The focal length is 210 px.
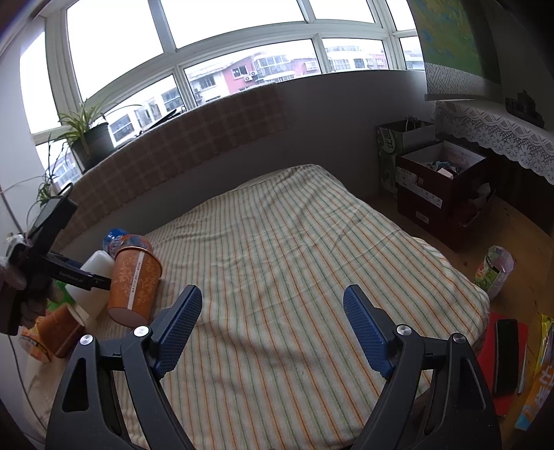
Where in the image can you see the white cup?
[93, 298]

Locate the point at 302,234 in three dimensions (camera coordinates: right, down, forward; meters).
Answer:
(0.033, 0.003, 0.245)

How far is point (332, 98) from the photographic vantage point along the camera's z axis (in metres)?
0.460

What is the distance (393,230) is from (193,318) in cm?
21.0

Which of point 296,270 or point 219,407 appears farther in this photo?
point 296,270

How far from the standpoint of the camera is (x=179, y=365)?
15.2 cm

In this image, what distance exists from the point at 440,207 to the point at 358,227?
0.335m

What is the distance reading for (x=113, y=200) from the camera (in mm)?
410

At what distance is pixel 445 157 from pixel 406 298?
0.672 m

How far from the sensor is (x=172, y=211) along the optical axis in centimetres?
47.6

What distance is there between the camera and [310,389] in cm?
11.6

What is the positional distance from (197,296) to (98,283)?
21.6 cm

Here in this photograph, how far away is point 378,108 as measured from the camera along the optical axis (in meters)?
0.507

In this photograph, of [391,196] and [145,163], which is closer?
[145,163]

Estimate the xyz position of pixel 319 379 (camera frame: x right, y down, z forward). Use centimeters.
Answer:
(3.2, 10.3, 12.0)

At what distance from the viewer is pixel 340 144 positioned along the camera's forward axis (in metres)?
0.534

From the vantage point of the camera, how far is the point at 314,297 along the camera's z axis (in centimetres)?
17.8

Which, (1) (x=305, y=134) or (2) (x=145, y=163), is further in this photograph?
(1) (x=305, y=134)
